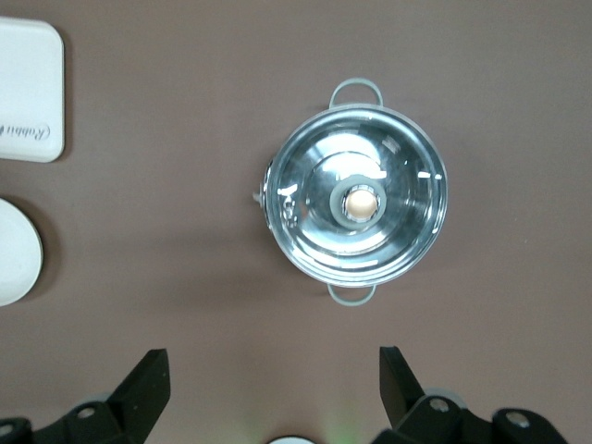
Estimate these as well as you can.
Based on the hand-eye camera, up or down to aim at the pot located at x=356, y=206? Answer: up
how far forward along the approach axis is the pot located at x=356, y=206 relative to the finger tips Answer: approximately 26.8 cm
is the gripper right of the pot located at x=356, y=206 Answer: no
